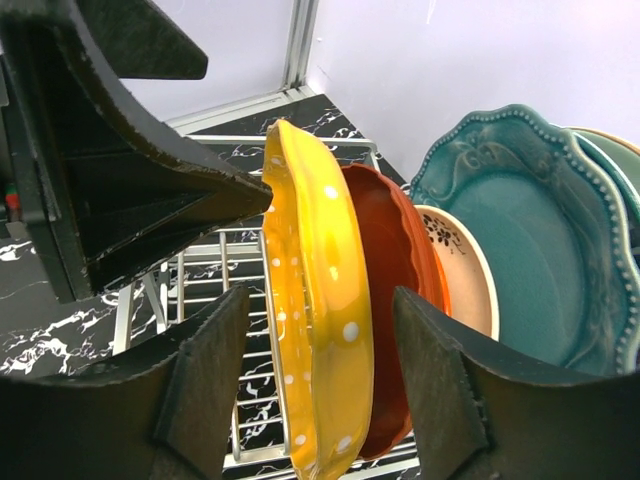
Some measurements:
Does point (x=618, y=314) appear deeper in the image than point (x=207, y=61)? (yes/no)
no
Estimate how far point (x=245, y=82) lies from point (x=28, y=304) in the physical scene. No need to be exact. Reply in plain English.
The straight-line distance between point (x=28, y=304) and point (x=245, y=82) is 51 cm.
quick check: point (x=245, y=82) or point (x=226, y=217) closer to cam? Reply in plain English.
Comparing point (x=245, y=82) with point (x=226, y=217), the nearer to the camera is point (x=226, y=217).
